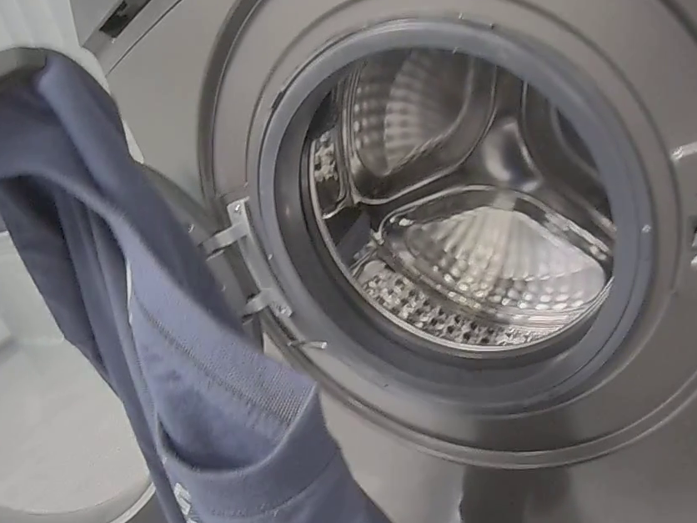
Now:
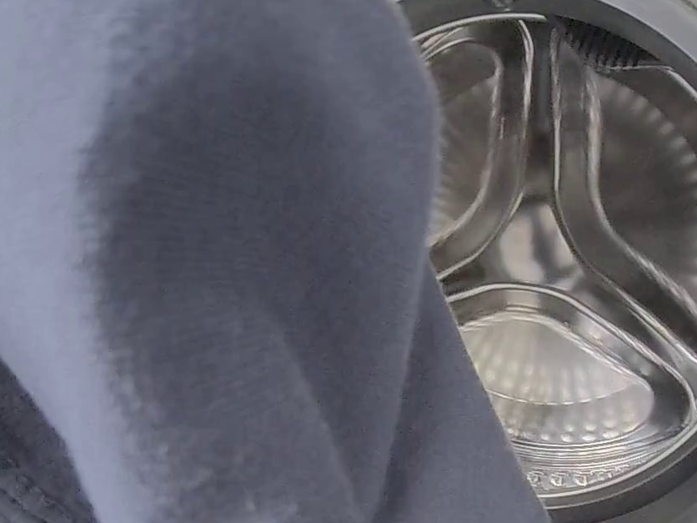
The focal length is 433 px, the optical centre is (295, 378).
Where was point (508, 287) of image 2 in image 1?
[485, 188]
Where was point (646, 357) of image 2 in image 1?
[598, 247]
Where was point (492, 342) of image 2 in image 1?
[475, 227]
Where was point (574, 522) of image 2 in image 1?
[505, 366]
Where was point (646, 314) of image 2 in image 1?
[599, 216]
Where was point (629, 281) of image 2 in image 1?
[585, 190]
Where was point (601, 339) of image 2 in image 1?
[562, 230]
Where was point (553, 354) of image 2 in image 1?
[520, 241]
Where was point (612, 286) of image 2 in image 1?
[572, 193]
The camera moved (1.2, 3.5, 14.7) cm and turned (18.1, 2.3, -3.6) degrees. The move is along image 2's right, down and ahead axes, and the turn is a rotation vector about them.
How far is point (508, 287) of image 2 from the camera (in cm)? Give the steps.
In image 1: (485, 188)
Lens distortion: too large to triangulate
Depth: about 43.4 cm
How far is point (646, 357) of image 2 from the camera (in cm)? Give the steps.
In image 1: (598, 247)
Lens distortion: too large to triangulate
Depth: about 36.7 cm
